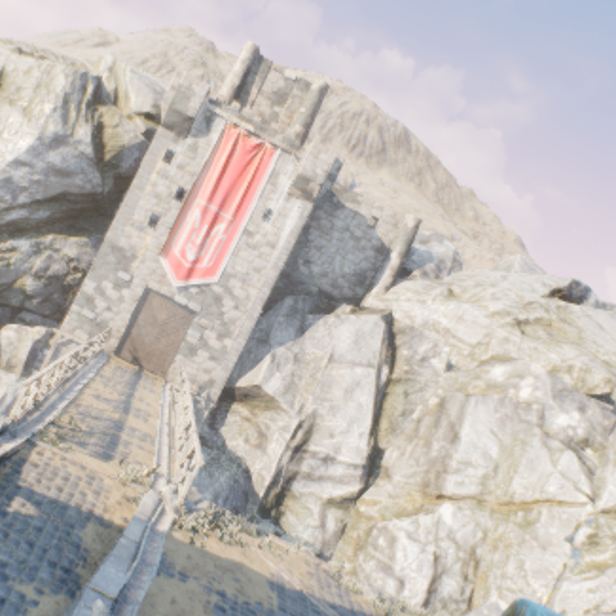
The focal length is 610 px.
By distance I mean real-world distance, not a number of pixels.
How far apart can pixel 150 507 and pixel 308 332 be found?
2226 cm

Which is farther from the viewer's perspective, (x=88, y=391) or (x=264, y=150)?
(x=264, y=150)

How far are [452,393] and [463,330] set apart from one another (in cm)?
415

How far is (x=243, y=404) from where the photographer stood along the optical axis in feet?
107

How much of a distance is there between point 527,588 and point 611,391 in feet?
37.5

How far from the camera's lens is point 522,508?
2571 centimetres

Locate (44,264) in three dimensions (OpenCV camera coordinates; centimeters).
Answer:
(-1406, -234, 3066)

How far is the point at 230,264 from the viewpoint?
3192cm

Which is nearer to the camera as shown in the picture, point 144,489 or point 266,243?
point 144,489

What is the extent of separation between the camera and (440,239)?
40339 millimetres

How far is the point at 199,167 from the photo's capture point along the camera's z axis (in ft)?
103

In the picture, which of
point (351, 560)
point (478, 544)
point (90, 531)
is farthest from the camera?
point (351, 560)

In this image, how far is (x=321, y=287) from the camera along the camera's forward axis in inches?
1423

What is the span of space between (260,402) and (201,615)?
2252 centimetres

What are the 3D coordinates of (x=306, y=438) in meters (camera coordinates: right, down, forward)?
(-0.24, 6.68, 31.21)

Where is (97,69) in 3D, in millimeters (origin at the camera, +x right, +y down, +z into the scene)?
(-12456, -14090, 34503)

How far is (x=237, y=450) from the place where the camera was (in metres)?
31.3

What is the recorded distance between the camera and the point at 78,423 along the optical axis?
15.9 metres

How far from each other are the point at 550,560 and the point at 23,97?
1273 inches

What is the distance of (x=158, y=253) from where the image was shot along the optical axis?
102 feet

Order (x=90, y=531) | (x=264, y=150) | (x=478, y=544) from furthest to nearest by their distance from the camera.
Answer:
1. (x=264, y=150)
2. (x=478, y=544)
3. (x=90, y=531)

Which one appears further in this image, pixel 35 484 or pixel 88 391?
pixel 88 391

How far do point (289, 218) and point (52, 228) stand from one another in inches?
501
